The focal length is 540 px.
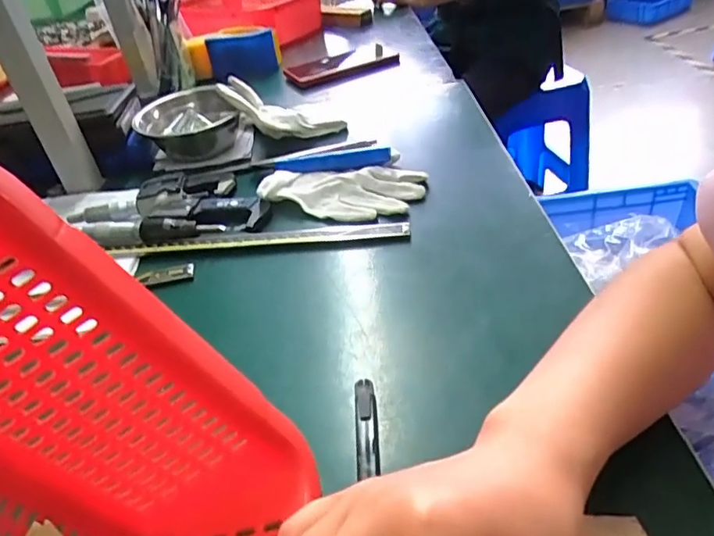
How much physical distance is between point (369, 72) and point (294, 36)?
0.266 metres

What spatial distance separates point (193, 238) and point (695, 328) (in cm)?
37.7

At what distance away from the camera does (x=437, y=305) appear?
1.304 ft

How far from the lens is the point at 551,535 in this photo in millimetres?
174

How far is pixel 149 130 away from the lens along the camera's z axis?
579 millimetres

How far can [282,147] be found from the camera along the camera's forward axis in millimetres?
608

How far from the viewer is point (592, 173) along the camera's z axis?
242.0 cm

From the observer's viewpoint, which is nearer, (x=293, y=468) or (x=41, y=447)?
(x=41, y=447)

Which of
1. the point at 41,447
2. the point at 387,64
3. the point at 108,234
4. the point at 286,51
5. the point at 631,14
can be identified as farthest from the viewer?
the point at 631,14

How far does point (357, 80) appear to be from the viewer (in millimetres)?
757

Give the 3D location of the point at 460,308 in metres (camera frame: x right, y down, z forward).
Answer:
(0.075, 0.029, 0.394)

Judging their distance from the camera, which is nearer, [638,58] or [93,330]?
[93,330]

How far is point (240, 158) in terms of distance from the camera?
1.945 ft

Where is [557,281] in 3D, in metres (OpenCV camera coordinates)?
(0.145, 0.010, 0.393)

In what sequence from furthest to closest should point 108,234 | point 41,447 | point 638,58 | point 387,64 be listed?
point 638,58
point 387,64
point 108,234
point 41,447

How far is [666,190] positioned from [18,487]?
89.0 centimetres

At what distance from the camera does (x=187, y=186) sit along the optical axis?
1.753 ft

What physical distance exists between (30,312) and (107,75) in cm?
65.2

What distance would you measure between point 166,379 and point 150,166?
411 millimetres

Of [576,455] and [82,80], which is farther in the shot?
[82,80]

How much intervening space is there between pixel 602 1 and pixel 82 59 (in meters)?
2.323

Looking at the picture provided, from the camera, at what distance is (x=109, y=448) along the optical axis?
0.252m

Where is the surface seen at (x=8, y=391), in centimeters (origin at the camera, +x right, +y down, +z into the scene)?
(-14.3, 5.0, 22.3)
